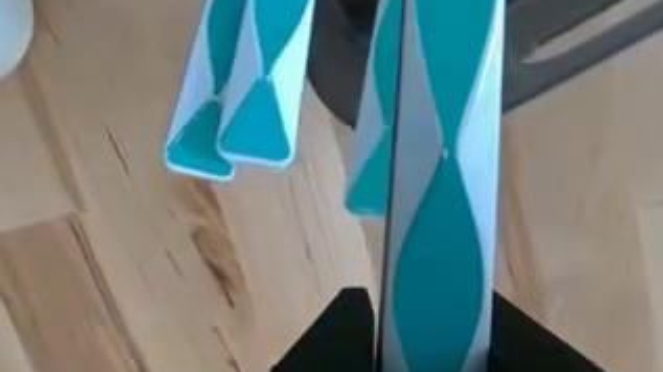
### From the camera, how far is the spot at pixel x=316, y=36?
The spot at pixel x=316, y=36 appears at a camera distance of 8.3 in.

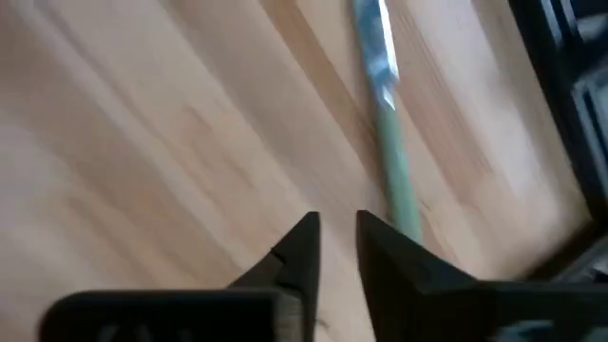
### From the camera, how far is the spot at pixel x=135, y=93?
The spot at pixel x=135, y=93 appears at a camera distance of 6.6 in.

